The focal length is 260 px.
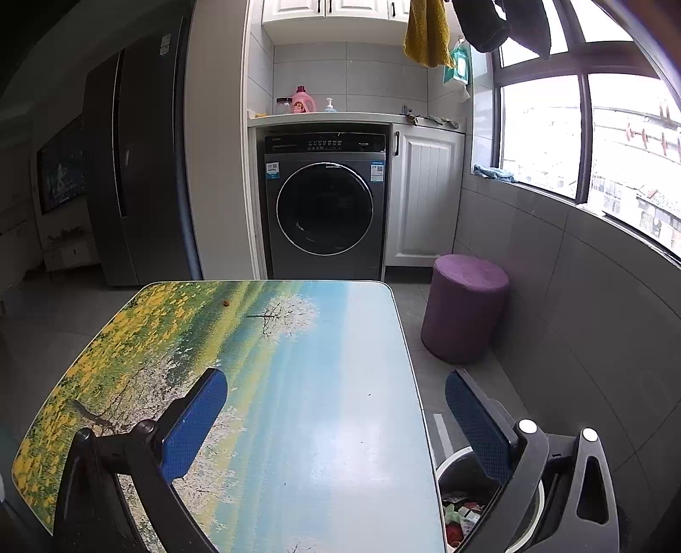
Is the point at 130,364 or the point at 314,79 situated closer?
the point at 130,364

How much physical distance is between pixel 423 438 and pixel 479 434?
0.199m

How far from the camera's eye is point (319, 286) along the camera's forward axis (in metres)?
0.516

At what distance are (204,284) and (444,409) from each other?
2.663 feet

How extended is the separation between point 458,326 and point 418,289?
2.005 feet

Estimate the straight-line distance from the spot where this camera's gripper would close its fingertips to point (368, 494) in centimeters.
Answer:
15.8

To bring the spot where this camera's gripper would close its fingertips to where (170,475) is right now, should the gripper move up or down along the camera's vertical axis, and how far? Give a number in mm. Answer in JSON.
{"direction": "down", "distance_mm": 18}

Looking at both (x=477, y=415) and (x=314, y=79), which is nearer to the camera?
(x=477, y=415)

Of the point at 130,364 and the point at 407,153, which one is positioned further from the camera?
the point at 407,153

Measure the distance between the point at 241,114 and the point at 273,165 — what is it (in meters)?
0.315

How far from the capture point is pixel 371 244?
135.5 cm

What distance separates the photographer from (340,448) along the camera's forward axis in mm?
232

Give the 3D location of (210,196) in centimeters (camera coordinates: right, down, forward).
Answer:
(-62.7, -49.8, 113.7)

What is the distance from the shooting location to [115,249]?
1.296 meters

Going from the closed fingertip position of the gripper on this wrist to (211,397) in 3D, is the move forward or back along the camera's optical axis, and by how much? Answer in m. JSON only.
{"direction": "back", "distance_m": 0.039}

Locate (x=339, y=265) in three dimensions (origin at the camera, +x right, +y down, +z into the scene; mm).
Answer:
(17, -167, 1407)

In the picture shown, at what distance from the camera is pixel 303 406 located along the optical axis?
28.0 cm

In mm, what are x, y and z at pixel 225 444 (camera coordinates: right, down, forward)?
(-117, 157, 227)

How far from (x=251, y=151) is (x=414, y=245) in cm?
101.0

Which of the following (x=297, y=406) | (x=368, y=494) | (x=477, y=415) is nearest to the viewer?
(x=477, y=415)

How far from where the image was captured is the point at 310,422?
0.261m

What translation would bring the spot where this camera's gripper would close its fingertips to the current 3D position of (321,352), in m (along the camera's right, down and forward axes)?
(-0.021, 0.041, 0.229)

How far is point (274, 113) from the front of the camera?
138.7 centimetres

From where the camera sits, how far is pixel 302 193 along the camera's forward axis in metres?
1.211

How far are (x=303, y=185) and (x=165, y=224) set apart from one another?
2.655 ft

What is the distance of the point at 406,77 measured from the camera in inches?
53.30

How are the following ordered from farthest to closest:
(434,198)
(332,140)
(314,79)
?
(314,79), (434,198), (332,140)
